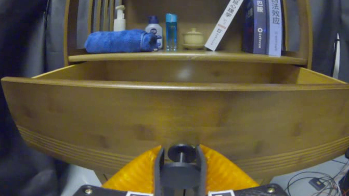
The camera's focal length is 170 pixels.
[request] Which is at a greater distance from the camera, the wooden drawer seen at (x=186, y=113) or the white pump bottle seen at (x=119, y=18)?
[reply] the white pump bottle
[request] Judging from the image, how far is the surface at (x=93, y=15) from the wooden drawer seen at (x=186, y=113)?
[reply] 17.3 inches or so.
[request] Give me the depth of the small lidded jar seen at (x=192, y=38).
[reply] Depth: 20.1 inches.
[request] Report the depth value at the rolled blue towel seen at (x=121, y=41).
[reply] Estimated at 14.1 inches.
